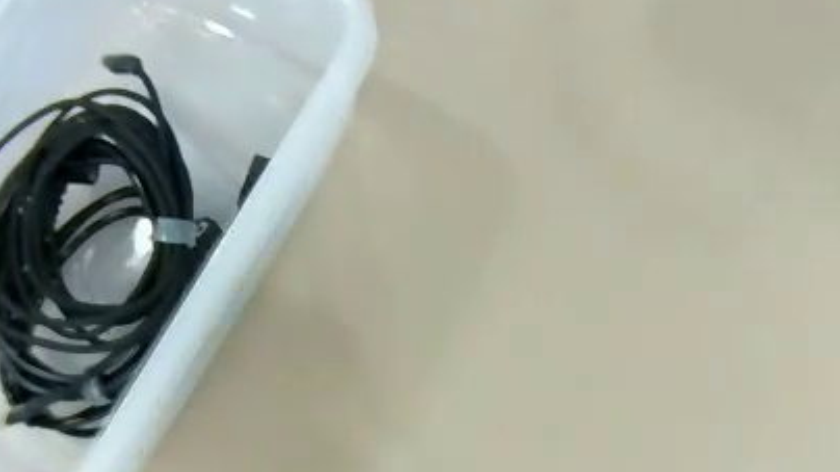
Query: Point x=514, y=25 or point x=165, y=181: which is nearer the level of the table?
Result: point x=514, y=25
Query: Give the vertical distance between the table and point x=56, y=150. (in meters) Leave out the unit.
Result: 0.069
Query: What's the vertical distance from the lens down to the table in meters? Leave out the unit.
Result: 0.415
